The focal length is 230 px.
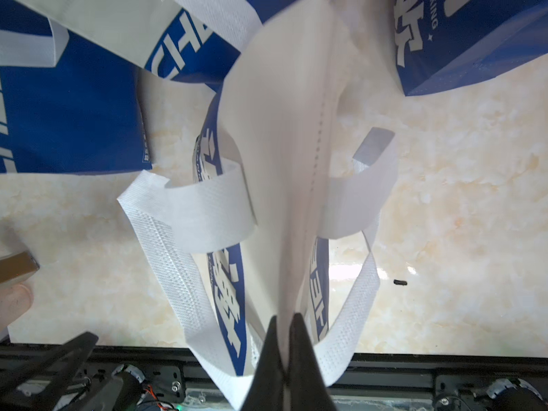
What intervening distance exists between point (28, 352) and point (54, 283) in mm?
157

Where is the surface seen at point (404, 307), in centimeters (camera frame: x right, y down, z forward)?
(20.0, 14.5, 34.7)

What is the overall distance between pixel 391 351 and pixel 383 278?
0.114m

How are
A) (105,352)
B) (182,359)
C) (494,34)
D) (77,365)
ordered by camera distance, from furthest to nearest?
(105,352) → (182,359) → (77,365) → (494,34)

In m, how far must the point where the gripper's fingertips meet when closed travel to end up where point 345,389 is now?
0.380

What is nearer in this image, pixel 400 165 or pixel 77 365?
pixel 77 365

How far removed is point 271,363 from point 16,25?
323 millimetres

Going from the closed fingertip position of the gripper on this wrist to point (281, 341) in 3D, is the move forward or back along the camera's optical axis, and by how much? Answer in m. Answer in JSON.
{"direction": "back", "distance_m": 0.018}

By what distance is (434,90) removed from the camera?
0.919 feet

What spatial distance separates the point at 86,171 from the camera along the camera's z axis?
10.97 inches

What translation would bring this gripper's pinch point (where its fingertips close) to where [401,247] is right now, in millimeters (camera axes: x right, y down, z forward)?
(184, 10, 236)

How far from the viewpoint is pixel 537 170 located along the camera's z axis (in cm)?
28.7

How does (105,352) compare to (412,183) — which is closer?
(412,183)

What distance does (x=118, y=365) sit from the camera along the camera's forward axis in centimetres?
43.4

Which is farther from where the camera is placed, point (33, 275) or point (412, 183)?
point (33, 275)

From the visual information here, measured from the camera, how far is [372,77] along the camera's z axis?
30.2 cm

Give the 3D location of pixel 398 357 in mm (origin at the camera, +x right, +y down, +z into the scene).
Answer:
(201, 226, 367)

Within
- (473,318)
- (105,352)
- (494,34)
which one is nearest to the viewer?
(494,34)

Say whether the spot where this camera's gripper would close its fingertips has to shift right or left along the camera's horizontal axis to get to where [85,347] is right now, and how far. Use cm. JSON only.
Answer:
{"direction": "left", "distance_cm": 17.9}

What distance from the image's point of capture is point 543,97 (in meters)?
0.273

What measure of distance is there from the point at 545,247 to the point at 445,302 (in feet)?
0.478

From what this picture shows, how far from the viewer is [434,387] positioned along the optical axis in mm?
353

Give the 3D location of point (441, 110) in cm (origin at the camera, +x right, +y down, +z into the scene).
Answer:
(22.5, -12.0, 29.5)

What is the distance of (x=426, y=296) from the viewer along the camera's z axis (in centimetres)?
33.8

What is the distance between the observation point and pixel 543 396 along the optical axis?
32.1 centimetres

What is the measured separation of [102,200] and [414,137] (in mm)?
500

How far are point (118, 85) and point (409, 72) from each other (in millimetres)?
357
